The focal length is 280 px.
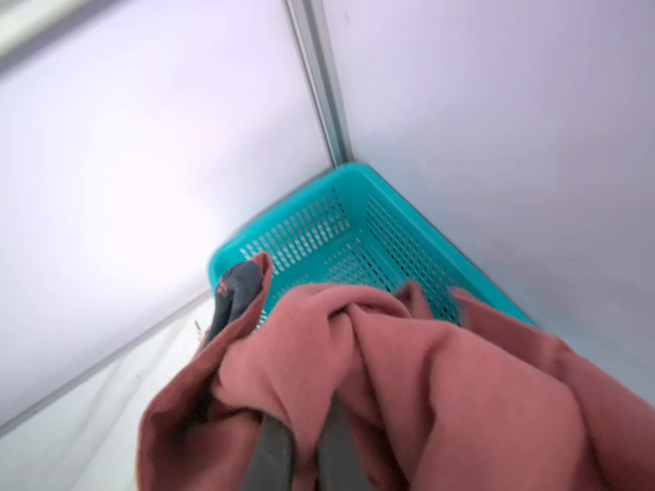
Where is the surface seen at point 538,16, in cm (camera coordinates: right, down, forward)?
(9.4, -9.7, 13.1)

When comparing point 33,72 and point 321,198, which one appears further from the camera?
point 321,198

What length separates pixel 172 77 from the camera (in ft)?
0.852

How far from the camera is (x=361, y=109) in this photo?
0.320 metres

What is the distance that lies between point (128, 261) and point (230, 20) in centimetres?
32.1

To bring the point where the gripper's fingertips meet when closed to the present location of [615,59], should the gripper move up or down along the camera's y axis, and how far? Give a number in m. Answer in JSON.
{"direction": "up", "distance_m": 0.117}

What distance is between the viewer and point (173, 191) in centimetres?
34.0

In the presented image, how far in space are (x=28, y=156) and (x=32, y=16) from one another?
4.88 inches

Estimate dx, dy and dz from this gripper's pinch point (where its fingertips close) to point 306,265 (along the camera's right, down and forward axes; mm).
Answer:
(-25, -19, 343)

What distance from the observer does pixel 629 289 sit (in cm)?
17.4

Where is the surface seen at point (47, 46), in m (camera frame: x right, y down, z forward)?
(-0.228, -0.153, 0.200)

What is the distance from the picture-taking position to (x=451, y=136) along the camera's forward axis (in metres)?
0.223

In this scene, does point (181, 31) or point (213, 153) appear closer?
point (181, 31)

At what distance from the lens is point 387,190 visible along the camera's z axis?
1.150 ft

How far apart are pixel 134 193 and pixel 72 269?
14.0cm

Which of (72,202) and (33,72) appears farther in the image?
(72,202)

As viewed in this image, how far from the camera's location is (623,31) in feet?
0.368

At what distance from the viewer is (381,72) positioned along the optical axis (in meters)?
0.248

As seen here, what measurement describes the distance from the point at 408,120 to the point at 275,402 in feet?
0.819

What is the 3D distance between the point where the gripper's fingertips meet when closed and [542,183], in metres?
0.184

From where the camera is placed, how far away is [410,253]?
1.159 feet

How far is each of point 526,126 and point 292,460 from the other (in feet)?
0.632

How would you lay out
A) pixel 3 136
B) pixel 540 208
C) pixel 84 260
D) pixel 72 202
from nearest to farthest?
pixel 540 208, pixel 3 136, pixel 72 202, pixel 84 260

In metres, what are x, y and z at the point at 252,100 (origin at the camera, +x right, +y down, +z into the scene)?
(-0.090, -0.162, 0.316)

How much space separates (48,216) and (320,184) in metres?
0.325

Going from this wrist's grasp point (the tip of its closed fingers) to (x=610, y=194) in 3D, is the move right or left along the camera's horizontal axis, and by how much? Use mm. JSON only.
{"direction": "right", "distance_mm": 151}

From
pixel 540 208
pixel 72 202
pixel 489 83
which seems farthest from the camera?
pixel 72 202
